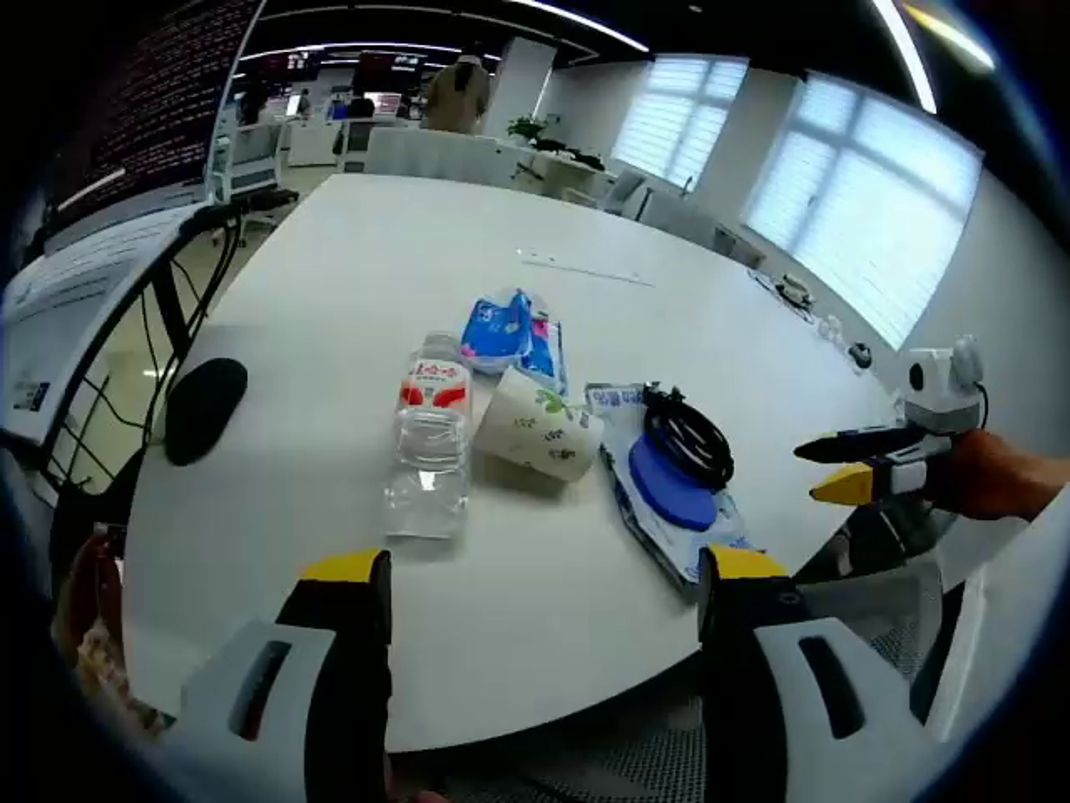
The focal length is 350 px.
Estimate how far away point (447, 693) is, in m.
0.136
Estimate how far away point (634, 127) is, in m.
3.229
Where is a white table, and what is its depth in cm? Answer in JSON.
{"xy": [335, 301], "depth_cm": 33.8}
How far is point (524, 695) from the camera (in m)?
0.147
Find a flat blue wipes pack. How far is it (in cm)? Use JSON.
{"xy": [661, 485], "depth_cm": 27.8}
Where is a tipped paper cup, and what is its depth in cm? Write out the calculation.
Pixel: (537, 425)
Opposite edges: (488, 404), (596, 453)
Span in the image = sqrt((596 - 488)**2 + (453 - 404)**2) = 119 px
True span ~ 7.9 cm
Distance from the camera = focal length * true span / span in the image = 350 * 7.9 / 119 = 23.2 cm
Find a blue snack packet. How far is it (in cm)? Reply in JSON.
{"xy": [510, 333], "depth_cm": 37.1}
